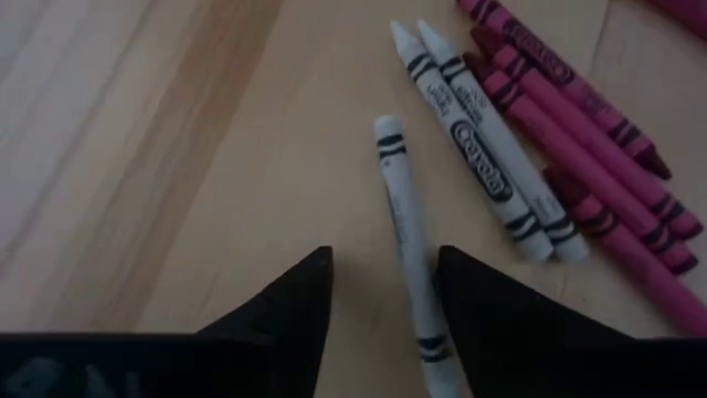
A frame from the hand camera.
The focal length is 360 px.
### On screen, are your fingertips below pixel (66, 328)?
Nope.

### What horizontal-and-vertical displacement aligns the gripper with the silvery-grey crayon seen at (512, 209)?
3.4 centimetres right, 1.9 centimetres up.

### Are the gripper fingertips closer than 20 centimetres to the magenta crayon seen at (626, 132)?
Yep.

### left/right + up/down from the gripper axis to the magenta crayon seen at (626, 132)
6.7 centimetres right, 4.0 centimetres up.

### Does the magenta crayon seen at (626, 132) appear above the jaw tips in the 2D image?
Yep.

